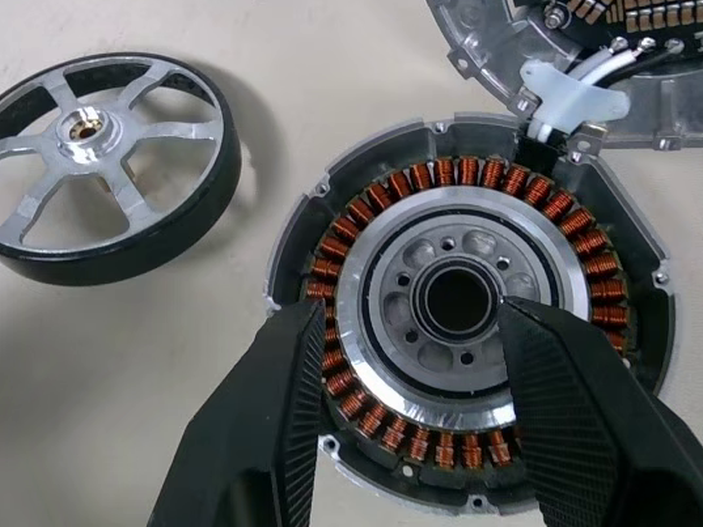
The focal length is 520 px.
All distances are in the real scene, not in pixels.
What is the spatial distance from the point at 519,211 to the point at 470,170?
17 mm

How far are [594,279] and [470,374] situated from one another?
38mm

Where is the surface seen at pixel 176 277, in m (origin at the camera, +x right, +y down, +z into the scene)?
(-0.056, 0.005, 0.167)

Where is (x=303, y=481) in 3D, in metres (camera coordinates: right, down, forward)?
(-0.006, 0.029, 0.070)

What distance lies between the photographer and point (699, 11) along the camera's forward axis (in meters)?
0.094

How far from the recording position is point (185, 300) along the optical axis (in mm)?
164

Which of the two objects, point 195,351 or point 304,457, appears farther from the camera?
point 195,351

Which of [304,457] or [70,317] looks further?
[70,317]

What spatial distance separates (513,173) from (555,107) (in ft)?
0.065

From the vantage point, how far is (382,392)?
0.416ft

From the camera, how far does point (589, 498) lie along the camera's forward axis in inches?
2.45

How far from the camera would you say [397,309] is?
0.131m

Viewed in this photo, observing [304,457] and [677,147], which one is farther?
[677,147]

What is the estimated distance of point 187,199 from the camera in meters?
0.145

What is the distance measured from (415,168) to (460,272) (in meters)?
0.031

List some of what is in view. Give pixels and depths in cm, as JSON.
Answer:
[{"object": "motor housing", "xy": [468, 356], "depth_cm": 12.5}]

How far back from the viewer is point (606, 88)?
0.359 feet

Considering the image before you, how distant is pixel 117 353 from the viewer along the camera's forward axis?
164mm
